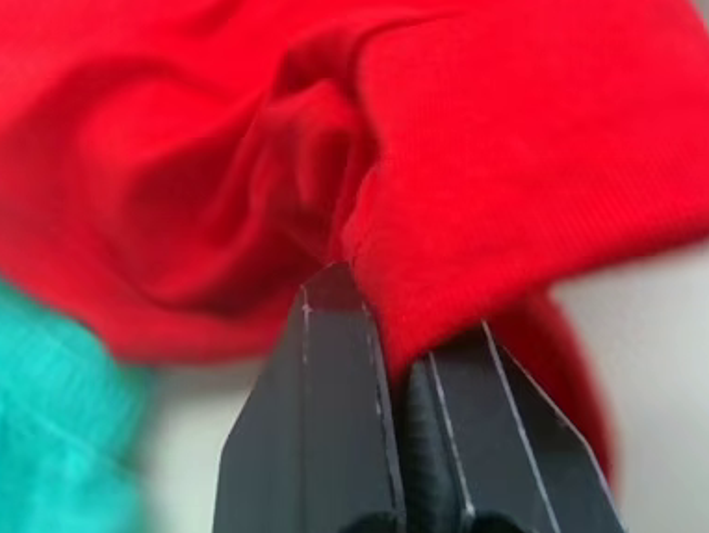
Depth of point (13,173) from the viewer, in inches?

6.6 inches

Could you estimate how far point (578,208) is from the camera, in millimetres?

69 millimetres

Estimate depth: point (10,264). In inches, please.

6.4 inches

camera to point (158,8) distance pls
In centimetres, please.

18.5 centimetres

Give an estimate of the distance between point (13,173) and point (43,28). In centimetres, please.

4.6 centimetres

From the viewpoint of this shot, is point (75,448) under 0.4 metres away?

Yes

